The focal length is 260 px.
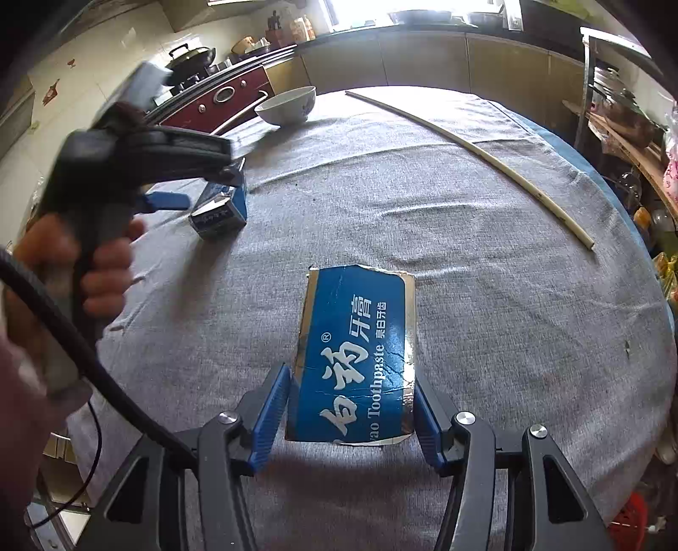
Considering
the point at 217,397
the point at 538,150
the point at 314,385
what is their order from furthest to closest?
the point at 538,150 > the point at 217,397 > the point at 314,385

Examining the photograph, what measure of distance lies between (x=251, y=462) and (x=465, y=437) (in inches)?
2.63

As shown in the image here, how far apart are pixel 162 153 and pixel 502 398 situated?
234mm

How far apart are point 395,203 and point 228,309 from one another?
164 mm

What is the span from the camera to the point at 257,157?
340 mm

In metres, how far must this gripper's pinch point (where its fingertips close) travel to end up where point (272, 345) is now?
0.06

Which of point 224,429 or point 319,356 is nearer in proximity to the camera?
point 224,429

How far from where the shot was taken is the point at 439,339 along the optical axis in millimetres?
143

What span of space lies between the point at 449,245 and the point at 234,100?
3.257ft

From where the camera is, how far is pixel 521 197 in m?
0.18

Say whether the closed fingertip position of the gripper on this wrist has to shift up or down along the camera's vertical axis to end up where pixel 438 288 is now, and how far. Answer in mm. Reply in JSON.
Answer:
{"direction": "up", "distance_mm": 43}

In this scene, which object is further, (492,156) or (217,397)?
(492,156)

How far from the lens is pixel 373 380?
98mm

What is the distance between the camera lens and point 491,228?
172 mm

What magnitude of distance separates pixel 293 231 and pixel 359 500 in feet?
0.68

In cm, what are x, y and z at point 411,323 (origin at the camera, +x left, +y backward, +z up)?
(-3.0, -11.0, -1.1)

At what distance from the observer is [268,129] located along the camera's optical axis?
16.24 inches

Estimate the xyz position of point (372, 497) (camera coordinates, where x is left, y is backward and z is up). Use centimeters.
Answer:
(-1.5, -10.5, -10.3)

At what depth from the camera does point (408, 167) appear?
236 mm

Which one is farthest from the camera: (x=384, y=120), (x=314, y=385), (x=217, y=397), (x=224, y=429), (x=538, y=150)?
(x=384, y=120)

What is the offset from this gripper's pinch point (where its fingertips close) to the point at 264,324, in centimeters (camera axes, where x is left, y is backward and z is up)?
(5.7, -4.9, 1.9)

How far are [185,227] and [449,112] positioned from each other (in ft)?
1.38

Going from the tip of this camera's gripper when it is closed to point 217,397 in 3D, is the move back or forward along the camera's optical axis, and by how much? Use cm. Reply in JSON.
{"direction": "forward", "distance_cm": 2.7}

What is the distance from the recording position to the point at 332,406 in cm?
9.5

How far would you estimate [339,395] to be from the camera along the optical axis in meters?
0.10

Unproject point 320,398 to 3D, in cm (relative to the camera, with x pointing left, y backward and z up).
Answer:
(0.9, -9.8, -3.9)

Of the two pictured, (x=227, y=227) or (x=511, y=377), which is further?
(x=227, y=227)
